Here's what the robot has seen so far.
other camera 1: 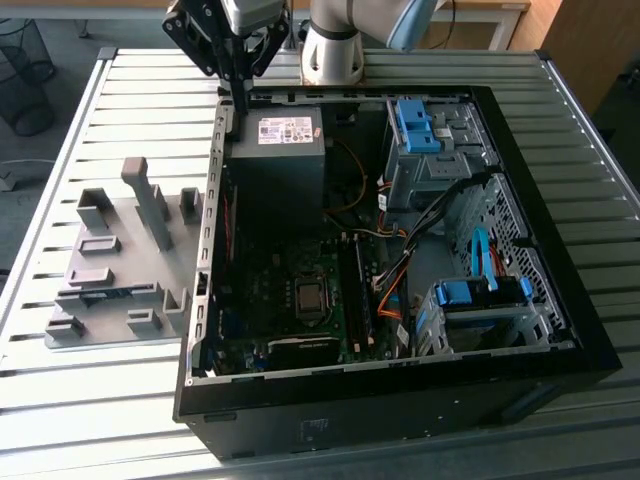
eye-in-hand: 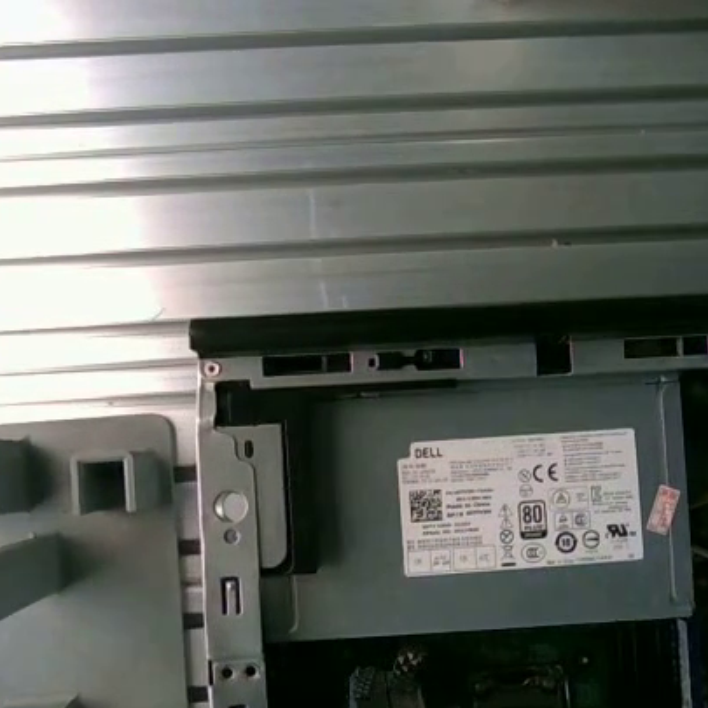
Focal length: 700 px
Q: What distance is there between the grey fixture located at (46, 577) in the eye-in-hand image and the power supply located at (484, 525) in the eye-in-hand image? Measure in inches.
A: 9.4 inches
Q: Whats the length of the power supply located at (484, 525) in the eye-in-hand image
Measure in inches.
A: 4.8 inches
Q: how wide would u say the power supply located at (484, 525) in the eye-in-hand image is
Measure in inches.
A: 3.1 inches
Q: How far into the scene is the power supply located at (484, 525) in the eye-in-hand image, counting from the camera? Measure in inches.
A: 8.7 inches
